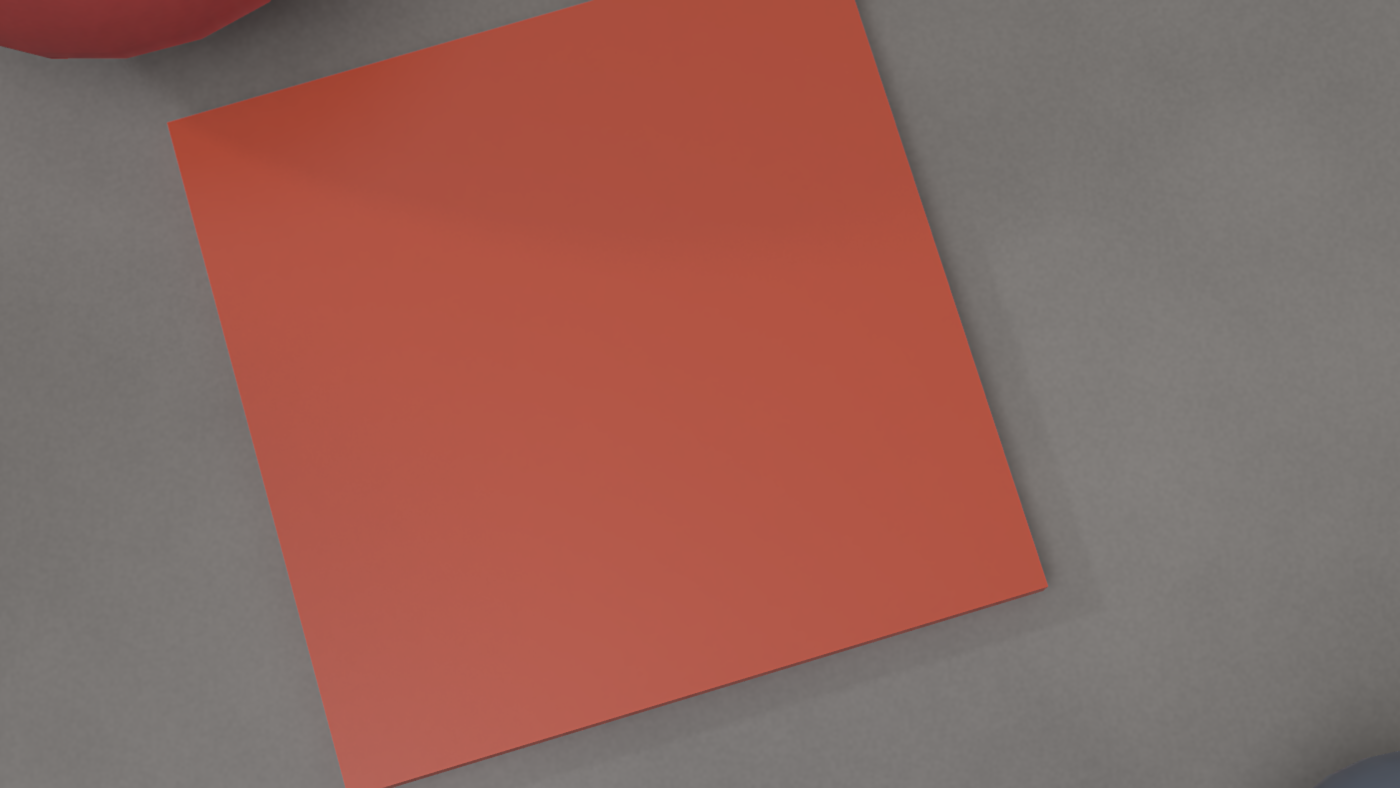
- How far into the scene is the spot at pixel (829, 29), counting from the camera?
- 30.7 cm.
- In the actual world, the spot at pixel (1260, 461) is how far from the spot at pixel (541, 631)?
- 9.0 cm.
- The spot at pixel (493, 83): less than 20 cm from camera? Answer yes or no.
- No.
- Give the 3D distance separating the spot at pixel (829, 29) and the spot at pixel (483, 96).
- 4.4 cm.
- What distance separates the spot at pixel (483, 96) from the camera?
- 30.5 cm.
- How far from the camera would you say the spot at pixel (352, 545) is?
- 29.4 cm.
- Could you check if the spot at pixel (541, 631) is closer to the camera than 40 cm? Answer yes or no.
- Yes.
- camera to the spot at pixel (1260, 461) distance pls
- 30.0 cm.
